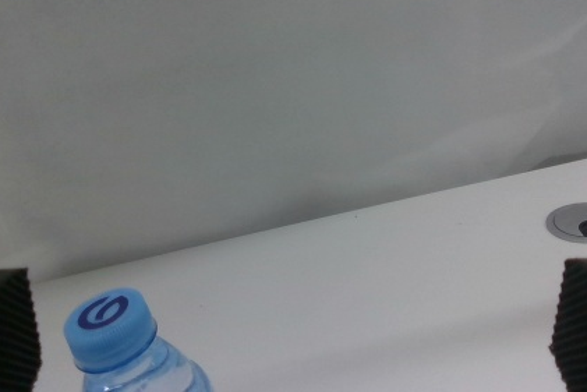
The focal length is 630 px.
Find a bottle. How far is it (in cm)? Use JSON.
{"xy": [128, 362], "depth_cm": 22.5}
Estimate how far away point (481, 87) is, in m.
0.578
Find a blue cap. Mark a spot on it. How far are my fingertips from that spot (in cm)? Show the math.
Where the fingertips would meet: pixel (306, 314), depth: about 11.9 cm
Blue cap: pixel (110, 324), depth: about 22.5 cm
Forward = object depth - fingertip depth = 22.5 - 11.9 = 10.6 cm
Right of the fingertips: about -6.3 cm
Down from the fingertips: about 3.2 cm
Total distance = sqrt(forward^2 + right^2 + down^2) = sqrt(10.6^2 + (-6.3)^2 + 3.2^2) = 12.7 cm
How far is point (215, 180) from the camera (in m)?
0.590
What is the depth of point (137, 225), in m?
0.604
